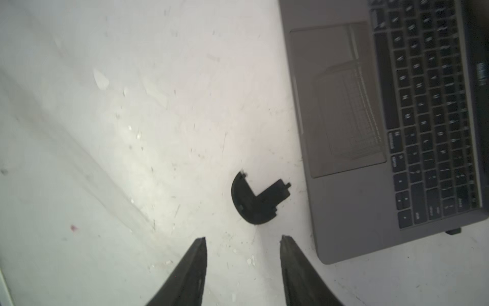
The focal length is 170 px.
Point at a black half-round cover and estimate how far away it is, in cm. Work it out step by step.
Location: (254, 203)
Opposite edges: (231, 194), (278, 204)
Apparent size = √((278 − 231)² + (204 − 194)²) = 48 px
Actual size ≈ 5.0 cm
Distance = focal length × actual size ÷ apparent size = 170 × 5.0 ÷ 48 = 17.7 cm
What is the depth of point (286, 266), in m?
0.09
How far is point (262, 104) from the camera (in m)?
0.17
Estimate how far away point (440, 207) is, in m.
0.19
